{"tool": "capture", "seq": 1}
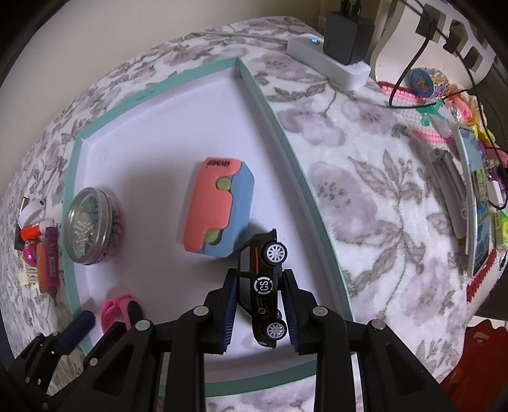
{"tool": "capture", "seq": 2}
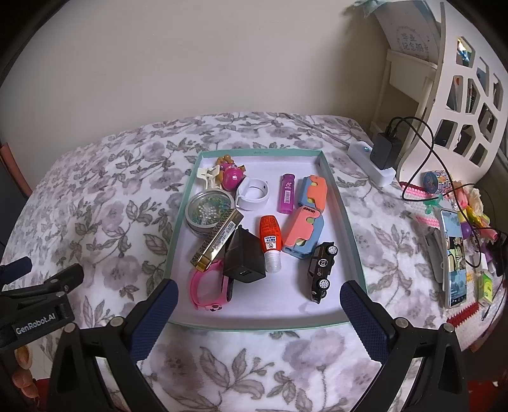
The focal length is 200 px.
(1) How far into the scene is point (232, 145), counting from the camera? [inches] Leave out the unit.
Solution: 15.8
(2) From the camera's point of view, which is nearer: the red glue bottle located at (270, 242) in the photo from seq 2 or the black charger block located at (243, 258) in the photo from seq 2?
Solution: black charger block
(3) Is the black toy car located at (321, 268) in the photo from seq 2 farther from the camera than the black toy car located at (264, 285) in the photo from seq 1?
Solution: yes
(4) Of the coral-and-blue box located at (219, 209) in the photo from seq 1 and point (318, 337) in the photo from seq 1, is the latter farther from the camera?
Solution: no
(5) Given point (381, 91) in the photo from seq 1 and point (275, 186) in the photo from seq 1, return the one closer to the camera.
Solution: point (275, 186) in the photo from seq 1
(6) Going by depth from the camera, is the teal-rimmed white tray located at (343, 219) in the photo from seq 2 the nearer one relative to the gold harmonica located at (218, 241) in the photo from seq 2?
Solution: no
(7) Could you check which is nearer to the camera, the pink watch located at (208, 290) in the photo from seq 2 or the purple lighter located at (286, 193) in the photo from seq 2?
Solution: pink watch
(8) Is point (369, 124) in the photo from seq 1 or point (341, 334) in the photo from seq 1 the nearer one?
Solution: point (341, 334) in the photo from seq 1
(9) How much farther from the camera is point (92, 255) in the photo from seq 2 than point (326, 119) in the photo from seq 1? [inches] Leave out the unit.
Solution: 3.1
